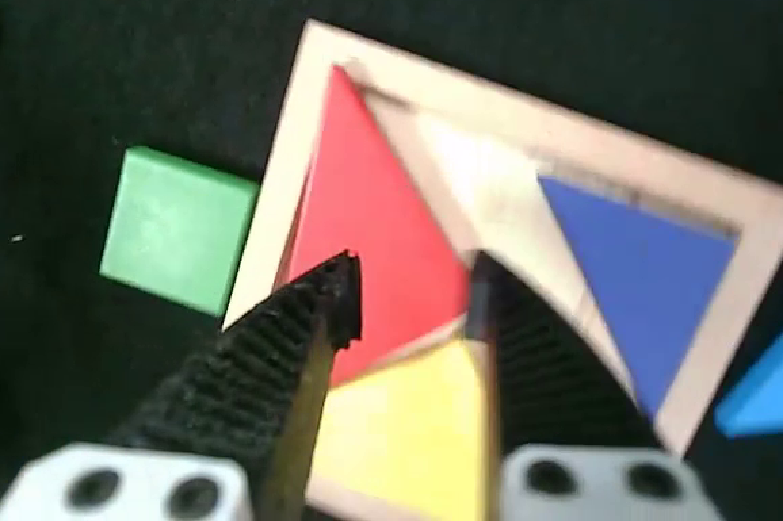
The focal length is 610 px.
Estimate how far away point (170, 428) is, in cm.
8.4
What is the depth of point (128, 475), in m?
0.07
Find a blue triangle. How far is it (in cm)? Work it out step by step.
Pixel: (650, 267)
Opposite edges: (595, 297), (726, 237)
Span in pixels = √((726 − 595)² + (297 − 237)²) = 144 px
Physical span ≈ 3.4 cm
Depth = focal length × physical span ÷ span in pixels = 610 × 3.4 ÷ 144 = 14.4 cm
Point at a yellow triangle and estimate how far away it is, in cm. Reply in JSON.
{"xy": [404, 426], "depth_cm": 17.1}
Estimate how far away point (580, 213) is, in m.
0.15
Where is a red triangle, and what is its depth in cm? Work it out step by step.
Pixel: (365, 209)
Opposite edges: (291, 253), (411, 184)
Span in pixels = √((411 − 291)² + (253 − 184)²) = 138 px
Physical span ≈ 3.8 cm
Depth = focal length × physical span ÷ span in pixels = 610 × 3.8 ÷ 138 = 16.8 cm
